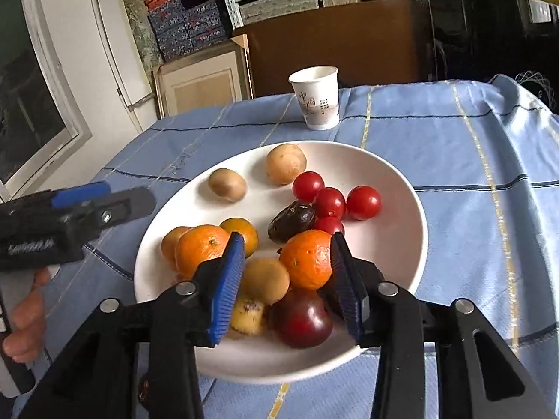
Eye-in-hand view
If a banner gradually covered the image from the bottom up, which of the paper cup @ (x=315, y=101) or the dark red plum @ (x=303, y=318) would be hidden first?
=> the dark red plum
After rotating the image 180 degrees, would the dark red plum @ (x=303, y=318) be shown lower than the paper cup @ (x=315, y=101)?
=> no
